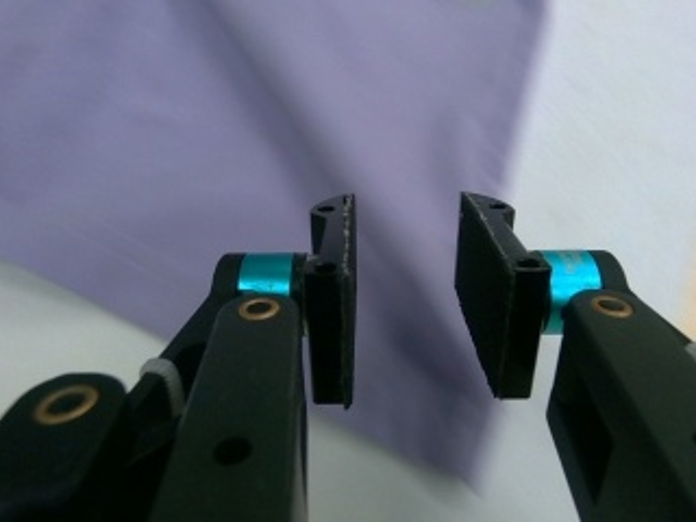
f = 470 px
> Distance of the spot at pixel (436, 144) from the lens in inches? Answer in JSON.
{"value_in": 6.9}
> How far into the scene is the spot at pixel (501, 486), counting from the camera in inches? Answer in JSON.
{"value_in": 4.7}
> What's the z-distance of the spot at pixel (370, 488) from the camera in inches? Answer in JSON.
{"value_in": 4.8}
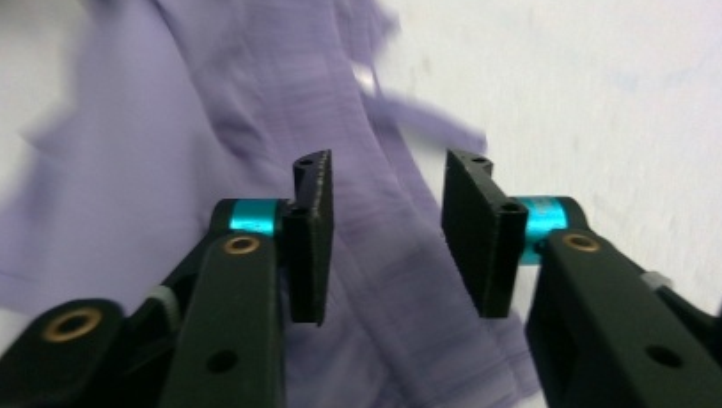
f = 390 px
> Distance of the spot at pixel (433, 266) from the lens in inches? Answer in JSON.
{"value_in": 4.7}
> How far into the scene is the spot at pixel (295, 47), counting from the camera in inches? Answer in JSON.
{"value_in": 7.3}
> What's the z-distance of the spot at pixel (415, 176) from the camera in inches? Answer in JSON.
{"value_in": 5.7}
